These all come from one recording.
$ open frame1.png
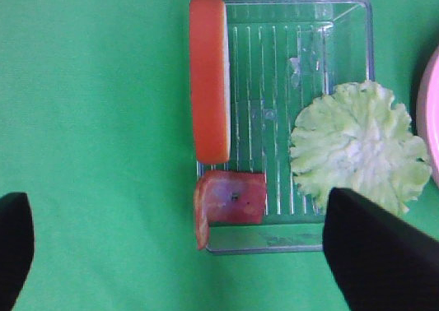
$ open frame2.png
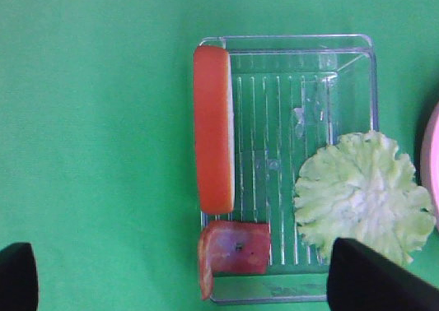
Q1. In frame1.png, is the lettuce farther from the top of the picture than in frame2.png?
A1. no

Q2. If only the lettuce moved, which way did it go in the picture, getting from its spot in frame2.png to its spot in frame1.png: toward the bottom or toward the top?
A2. toward the top

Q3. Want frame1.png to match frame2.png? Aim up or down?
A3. up

